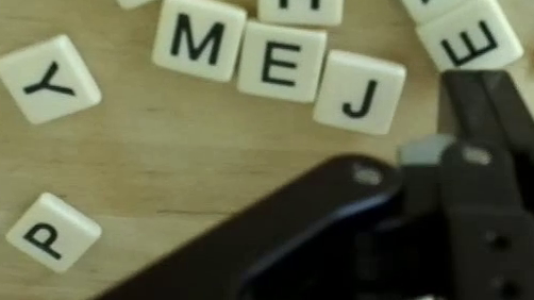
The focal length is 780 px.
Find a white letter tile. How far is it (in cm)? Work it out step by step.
Pixel: (43, 70)
Opposite edges: (11, 93), (86, 67)
Size in pixels = sqrt((86 - 11)^2 + (93 - 67)^2) = 79 px
Actual size ≈ 1.9 cm
Depth = focal length * actual size / size in pixels = 780 * 1.9 / 79 = 18.8 cm
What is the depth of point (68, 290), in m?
0.219
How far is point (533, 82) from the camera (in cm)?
18.6
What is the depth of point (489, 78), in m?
0.162
